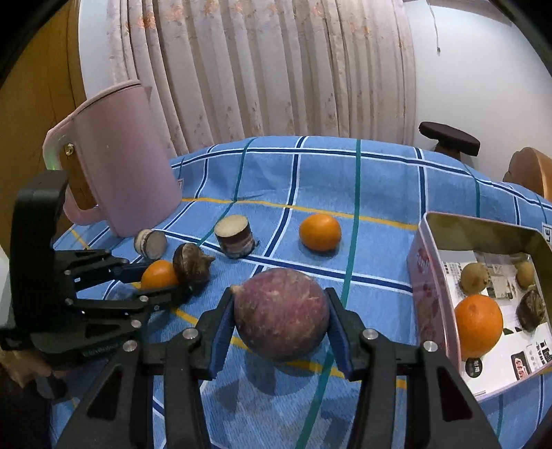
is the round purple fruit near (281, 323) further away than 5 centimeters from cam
yes
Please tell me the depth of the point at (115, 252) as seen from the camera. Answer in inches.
9
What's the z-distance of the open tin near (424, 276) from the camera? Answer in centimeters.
13
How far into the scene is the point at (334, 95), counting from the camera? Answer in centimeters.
102
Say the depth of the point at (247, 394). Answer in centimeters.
11
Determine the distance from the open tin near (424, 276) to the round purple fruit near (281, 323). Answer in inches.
5
